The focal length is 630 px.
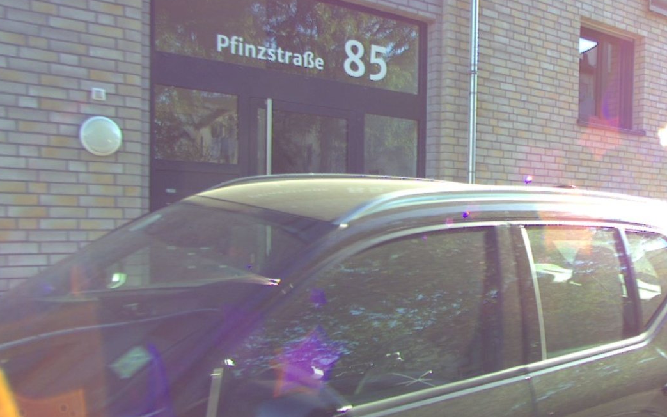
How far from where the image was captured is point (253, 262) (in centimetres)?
155

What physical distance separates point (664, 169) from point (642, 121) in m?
0.79

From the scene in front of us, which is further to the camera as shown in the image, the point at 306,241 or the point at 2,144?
the point at 2,144

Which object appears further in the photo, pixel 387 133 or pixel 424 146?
pixel 387 133

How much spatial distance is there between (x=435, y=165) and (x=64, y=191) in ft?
11.5

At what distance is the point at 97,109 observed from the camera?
190 inches

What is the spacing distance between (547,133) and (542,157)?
29 cm

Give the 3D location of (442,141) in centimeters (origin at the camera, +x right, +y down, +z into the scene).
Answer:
(115, -67, 657)

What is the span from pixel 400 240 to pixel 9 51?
12.5 feet

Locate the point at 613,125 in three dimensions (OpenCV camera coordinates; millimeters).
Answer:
(3626, -1030, 7970)

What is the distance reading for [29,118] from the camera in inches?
182

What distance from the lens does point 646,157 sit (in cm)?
835

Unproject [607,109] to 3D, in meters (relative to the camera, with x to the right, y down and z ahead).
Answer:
(3.99, -1.39, 8.97)

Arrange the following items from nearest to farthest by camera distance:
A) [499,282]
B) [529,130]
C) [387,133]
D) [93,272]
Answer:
[93,272]
[499,282]
[529,130]
[387,133]

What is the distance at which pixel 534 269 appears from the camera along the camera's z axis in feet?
8.60

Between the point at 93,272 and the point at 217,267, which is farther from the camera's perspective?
the point at 93,272

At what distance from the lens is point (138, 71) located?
4.98m

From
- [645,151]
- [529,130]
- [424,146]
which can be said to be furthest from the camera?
[645,151]

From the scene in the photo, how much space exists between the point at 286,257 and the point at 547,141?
6361 mm

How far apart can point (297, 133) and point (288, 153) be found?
0.37 m

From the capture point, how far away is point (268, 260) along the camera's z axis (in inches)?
61.0

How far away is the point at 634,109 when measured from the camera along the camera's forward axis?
8.43 m

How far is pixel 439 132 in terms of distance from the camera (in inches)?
260
